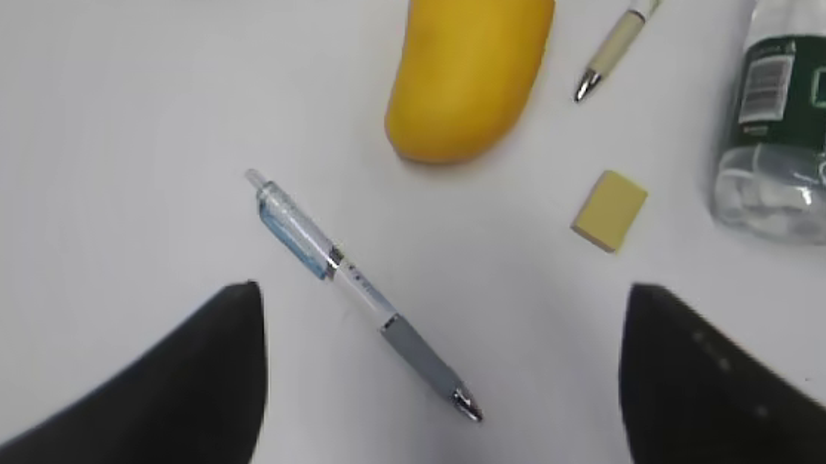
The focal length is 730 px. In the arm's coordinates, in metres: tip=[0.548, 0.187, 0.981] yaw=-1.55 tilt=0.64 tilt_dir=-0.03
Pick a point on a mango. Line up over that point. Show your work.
Mango: at (473, 42)
Spot straight below the gripper: (415, 347)
Error right in the image ≈ 0.022 m
Error up in the image ≈ 0.124 m
Image right, in the arm's axes = (cos(yaw), sin(yaw)) = (cos(-1.55), sin(-1.55)) = (0.021, -1.000)
Image up, in the arm's axes = (-sin(yaw), cos(yaw)) = (1.000, 0.021)
Move = error right × image right + error up × image up = 0.022 × (0.021, -1.000) + 0.124 × (1.000, 0.021) = (0.124, -0.019) m
Target = tip + move = (0.548, 0.187) + (0.124, -0.019) = (0.672, 0.168) m
Length of the move = √(0.124² + (-0.019)²) = 0.125 m
Lined up before moving (within 0.02 m)? 0.125 ≥ 0.02, so no
